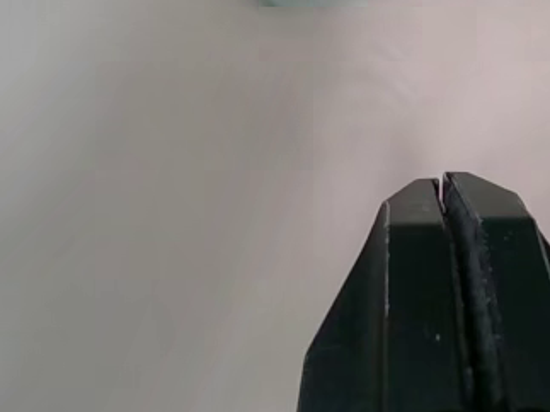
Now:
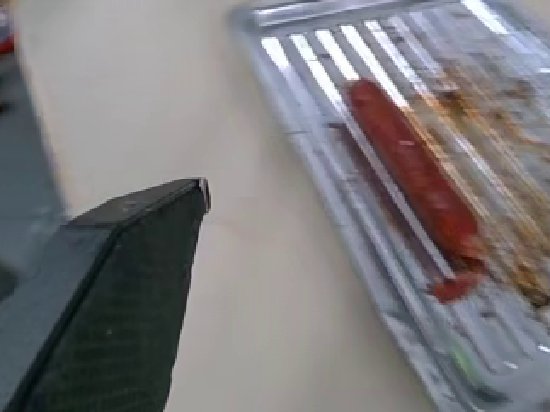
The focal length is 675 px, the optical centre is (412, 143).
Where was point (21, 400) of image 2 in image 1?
on the gripper
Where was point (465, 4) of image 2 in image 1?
out of view
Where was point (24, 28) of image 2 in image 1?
out of view
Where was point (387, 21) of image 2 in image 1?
out of view
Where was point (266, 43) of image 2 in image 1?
out of view
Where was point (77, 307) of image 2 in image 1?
on the gripper
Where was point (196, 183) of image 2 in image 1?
on the gripper
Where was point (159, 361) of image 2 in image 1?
on the gripper
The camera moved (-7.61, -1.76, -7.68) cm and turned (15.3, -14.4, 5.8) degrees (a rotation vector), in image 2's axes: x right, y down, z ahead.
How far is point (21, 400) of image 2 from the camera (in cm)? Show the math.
Same point in image 1: it moves with the camera, so can't triangulate
Estimated depth ≈ 5.5 cm
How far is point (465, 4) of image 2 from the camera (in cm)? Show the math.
Same point in image 1: out of view, so can't triangulate
Estimated depth ≈ 34.0 cm
